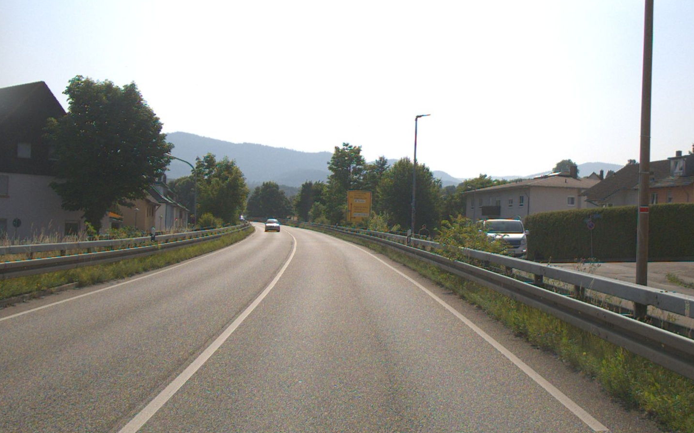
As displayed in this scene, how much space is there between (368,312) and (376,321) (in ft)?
4.28

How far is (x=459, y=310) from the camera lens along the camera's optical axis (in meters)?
13.2

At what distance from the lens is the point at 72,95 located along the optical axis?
5755 cm

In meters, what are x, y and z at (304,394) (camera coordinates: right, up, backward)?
(-0.37, -1.48, -6.78)

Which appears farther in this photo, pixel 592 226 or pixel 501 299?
pixel 592 226

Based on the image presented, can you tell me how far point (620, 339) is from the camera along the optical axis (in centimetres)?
746

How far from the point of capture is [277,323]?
11584mm

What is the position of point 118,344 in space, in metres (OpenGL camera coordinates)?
(-2.80, -1.50, -9.64)

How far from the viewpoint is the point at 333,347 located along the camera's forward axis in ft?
30.6

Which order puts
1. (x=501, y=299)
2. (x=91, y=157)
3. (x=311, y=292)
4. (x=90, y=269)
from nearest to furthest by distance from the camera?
1. (x=501, y=299)
2. (x=311, y=292)
3. (x=90, y=269)
4. (x=91, y=157)

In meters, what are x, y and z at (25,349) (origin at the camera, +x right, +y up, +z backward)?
(-3.81, -1.51, -9.32)

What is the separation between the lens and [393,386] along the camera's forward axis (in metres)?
7.24

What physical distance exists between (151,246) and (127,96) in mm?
33647

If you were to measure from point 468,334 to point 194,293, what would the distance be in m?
7.55

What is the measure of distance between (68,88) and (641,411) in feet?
186

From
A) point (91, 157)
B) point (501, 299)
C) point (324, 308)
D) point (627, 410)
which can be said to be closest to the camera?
point (627, 410)

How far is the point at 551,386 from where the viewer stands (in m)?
7.25

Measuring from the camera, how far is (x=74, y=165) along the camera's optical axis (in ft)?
189

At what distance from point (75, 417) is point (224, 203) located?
218 ft

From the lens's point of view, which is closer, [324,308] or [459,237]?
[324,308]

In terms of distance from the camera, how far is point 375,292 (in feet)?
53.5

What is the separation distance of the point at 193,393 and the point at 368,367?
2050 mm

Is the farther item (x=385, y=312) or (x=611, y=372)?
(x=385, y=312)
